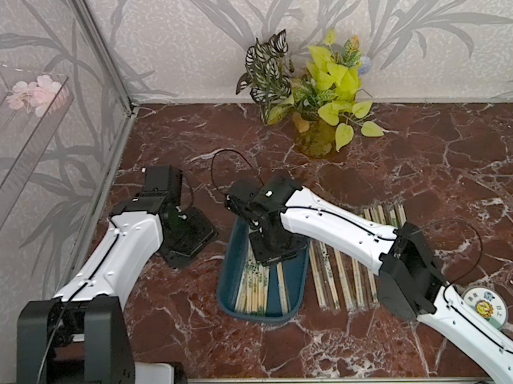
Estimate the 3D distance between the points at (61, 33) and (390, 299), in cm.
89.0
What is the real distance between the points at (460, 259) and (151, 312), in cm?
64.9
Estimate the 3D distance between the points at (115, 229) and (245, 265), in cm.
38.7
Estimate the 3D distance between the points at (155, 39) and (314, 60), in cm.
44.2
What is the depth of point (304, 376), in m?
0.788
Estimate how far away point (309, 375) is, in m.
0.792
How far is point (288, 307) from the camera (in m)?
0.859
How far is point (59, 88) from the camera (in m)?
0.756
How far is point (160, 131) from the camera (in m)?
1.169
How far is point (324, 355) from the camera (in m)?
0.814
